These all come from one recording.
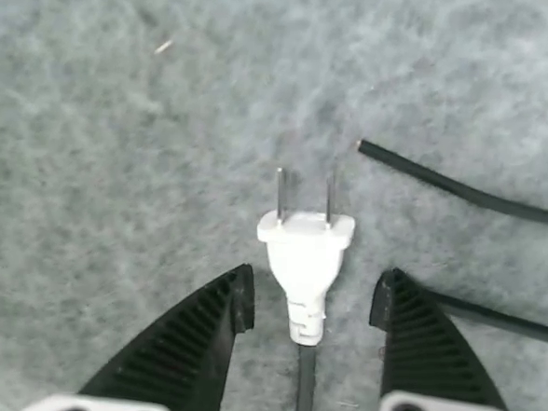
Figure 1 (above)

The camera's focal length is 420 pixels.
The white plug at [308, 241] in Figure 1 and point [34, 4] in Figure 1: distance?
~0.092 metres
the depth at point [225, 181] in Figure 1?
That's 0.118 metres.
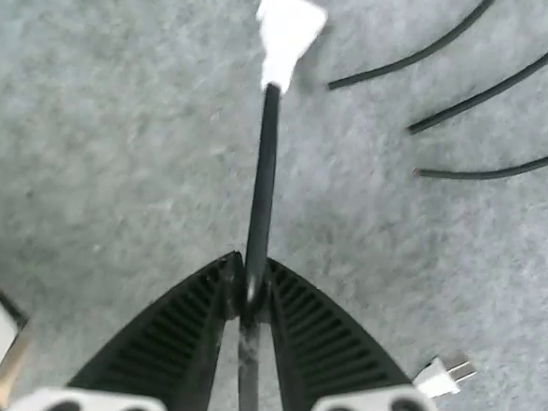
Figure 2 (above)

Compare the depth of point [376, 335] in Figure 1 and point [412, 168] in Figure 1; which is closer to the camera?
That would be point [412, 168] in Figure 1.
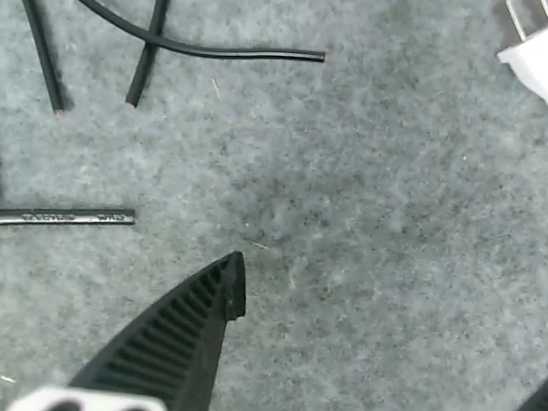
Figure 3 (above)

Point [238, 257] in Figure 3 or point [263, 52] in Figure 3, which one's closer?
Should be point [238, 257] in Figure 3.
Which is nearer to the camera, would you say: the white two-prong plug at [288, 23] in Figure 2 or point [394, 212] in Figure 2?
Should be the white two-prong plug at [288, 23] in Figure 2.
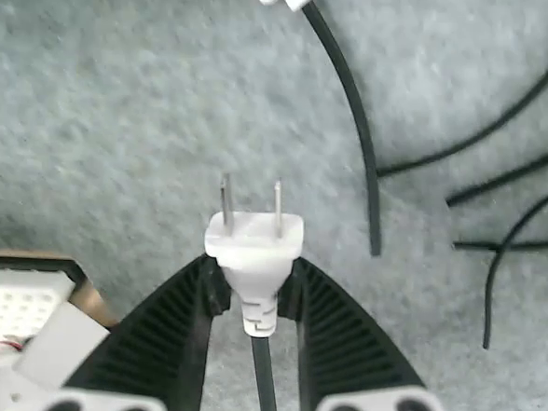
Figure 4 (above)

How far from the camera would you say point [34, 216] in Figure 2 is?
Estimated at 0.181 metres.
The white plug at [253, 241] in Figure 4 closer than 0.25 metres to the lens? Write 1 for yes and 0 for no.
1
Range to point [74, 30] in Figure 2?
Maybe 0.158 metres.
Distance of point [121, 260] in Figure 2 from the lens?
0.197 metres or so.
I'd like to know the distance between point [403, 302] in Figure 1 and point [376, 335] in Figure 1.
About 0.034 metres.
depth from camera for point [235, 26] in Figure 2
Roughly 0.168 metres from the viewpoint.
